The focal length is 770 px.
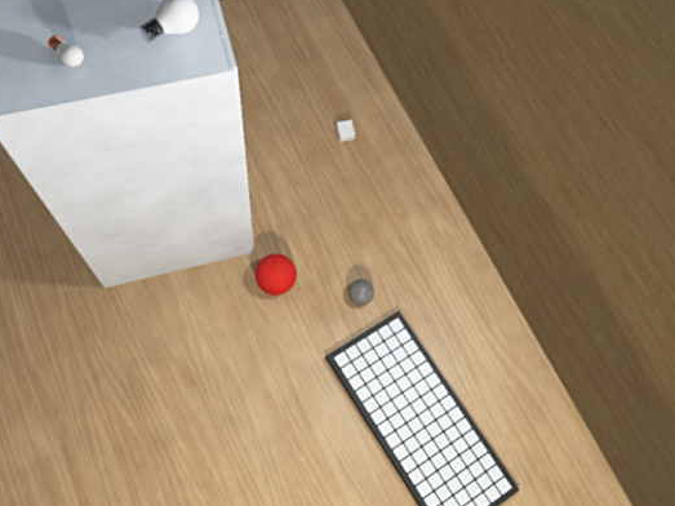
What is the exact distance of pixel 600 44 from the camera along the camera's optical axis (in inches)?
86.12

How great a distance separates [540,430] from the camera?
3.660ft

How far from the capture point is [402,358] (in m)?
1.12

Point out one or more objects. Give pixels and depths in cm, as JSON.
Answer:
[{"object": "bulb", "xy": [66, 50], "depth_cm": 68.4}, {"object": "ball", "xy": [360, 292], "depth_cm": 112.7}, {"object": "keyboard", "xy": [422, 427], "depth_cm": 109.2}]

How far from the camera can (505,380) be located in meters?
1.14

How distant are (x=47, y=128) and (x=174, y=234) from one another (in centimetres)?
33.0

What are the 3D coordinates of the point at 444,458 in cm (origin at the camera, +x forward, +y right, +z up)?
(108.0, 14.9, -28.6)

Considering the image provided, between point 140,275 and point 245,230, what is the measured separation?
18.0 cm

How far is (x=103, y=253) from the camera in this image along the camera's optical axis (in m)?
1.02

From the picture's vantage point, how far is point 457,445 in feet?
3.56

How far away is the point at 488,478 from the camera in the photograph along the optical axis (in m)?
1.07

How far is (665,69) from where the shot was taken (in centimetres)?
217.4

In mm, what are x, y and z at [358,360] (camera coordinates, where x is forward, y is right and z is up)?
(1115, 30, -155)

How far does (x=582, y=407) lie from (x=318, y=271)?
0.95 m

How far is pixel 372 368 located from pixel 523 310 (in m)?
0.88

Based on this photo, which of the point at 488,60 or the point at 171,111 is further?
the point at 488,60
